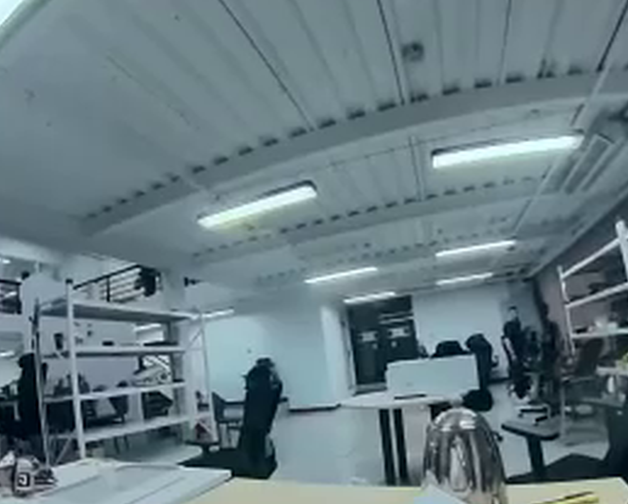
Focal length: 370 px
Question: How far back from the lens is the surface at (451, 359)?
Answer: 2.363 m.

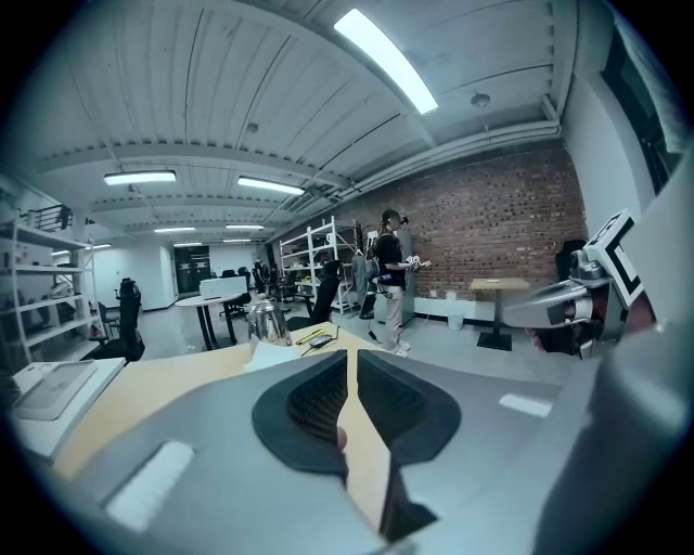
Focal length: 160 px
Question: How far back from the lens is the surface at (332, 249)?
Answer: 3.815 m.

